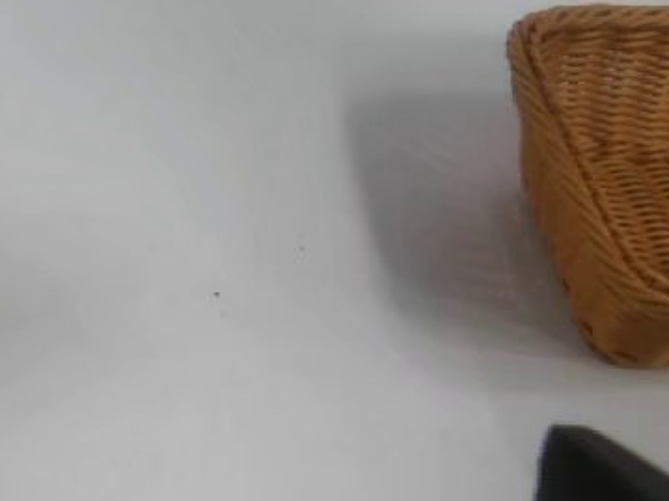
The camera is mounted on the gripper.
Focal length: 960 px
For the point at (543, 246) and the point at (54, 306), which is farther from the camera?
=> point at (543, 246)
Estimate how far from the lens the point at (142, 12) is. Answer in centimetres. Just the number.
=> 59.7
Depth-wise, the point at (241, 58) or the point at (295, 319): which comes first?
=> point at (295, 319)
Distance, the point at (54, 306) to the point at (295, 319)? Answer in centimetres. Just the number.
=> 11.2
depth of the point at (599, 351)
Answer in centimetres. Just the number.
=> 44.7
